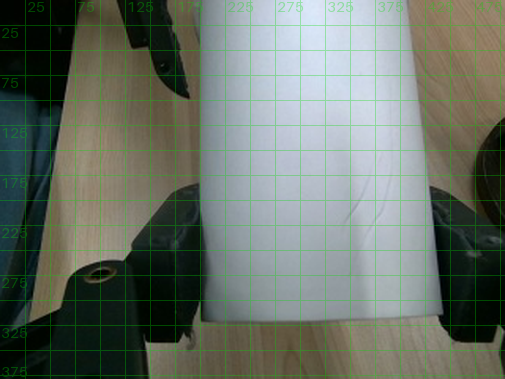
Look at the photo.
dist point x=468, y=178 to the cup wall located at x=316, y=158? 14.8 centimetres
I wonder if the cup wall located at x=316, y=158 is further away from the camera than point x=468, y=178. no
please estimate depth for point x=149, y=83 25.2 centimetres
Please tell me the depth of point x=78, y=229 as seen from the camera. 20.1 centimetres
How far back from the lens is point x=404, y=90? 8.0 centimetres
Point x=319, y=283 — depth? 6.9 centimetres
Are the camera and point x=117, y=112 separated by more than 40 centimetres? no
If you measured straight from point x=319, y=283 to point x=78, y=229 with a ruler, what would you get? 17.3 centimetres
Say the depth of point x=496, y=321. 6.8 centimetres
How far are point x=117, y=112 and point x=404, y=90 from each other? 20.8 centimetres
